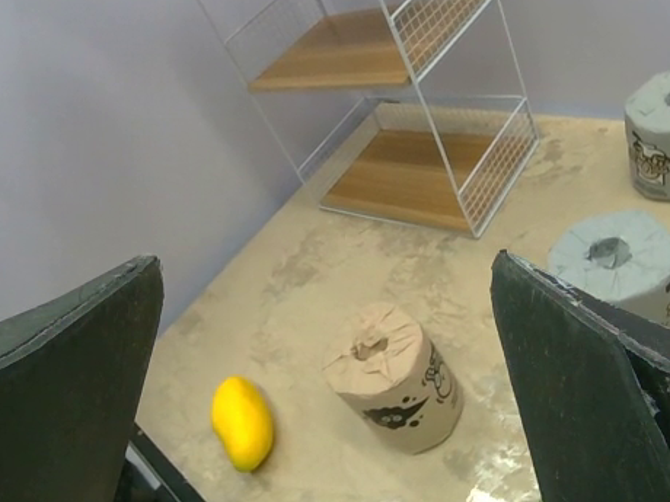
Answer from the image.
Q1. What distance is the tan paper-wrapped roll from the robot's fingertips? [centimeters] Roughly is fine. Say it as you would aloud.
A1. Forty centimetres.

